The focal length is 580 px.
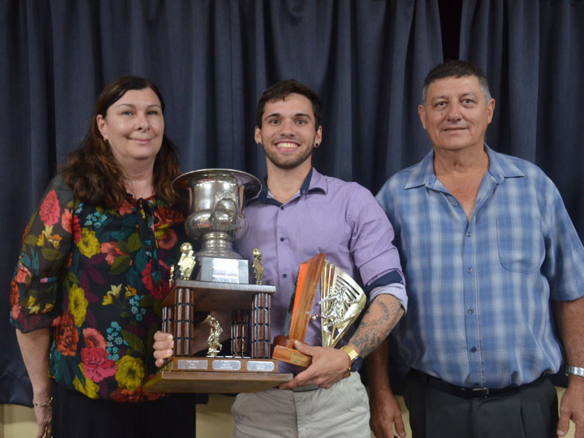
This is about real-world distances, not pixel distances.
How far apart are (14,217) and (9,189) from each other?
0.11 metres

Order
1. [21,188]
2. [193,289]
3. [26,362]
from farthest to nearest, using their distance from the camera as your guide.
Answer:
1. [21,188]
2. [26,362]
3. [193,289]

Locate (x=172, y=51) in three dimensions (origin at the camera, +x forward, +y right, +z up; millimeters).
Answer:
(2314, -480, 672)

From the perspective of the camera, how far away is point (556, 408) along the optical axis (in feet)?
6.37

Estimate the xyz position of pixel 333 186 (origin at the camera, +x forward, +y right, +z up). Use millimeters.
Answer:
(1928, 138, 107)

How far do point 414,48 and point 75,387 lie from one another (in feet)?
5.89

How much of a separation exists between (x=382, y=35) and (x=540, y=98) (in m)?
0.73

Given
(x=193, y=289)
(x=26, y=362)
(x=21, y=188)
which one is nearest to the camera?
(x=193, y=289)

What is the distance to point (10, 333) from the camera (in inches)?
85.2

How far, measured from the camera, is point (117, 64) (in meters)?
2.30

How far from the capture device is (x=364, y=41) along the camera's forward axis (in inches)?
94.1

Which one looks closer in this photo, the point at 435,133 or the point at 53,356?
the point at 53,356

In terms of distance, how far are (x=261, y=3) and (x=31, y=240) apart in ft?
4.20

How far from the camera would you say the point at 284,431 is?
1.74m

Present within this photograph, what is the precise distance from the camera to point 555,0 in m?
2.45

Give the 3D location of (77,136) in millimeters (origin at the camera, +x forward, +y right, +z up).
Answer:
(2199, -819, 314)

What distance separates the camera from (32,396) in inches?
85.3

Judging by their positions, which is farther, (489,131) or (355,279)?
(489,131)

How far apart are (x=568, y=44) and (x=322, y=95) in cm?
105

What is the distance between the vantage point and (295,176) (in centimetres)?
192

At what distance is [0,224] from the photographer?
7.15ft

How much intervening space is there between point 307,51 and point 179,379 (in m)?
1.47

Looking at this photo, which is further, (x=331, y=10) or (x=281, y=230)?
(x=331, y=10)
